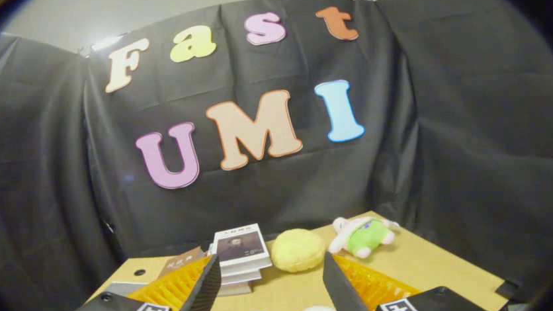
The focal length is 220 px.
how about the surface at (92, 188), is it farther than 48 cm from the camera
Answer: Yep.
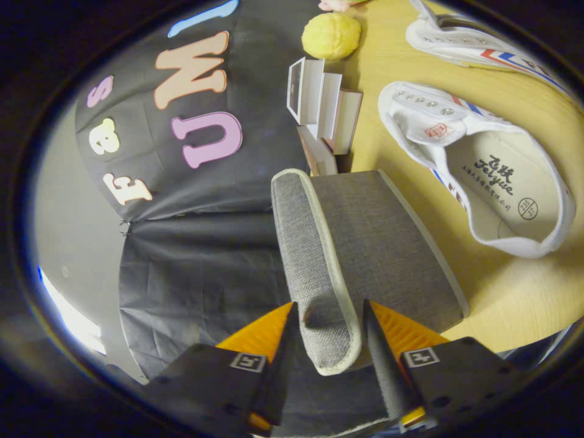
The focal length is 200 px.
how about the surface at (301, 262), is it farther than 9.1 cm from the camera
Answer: Yep.
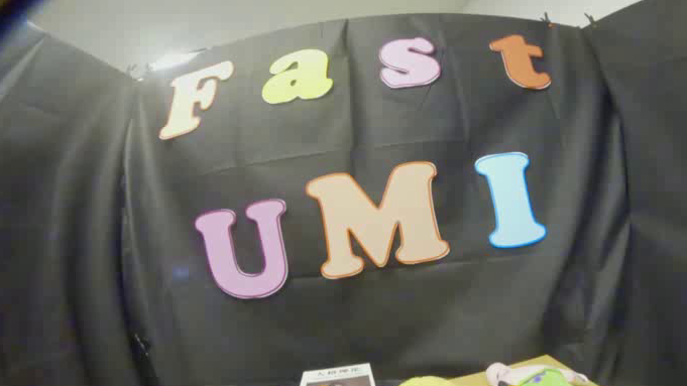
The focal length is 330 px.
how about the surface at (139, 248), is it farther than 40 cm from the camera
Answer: Yep.
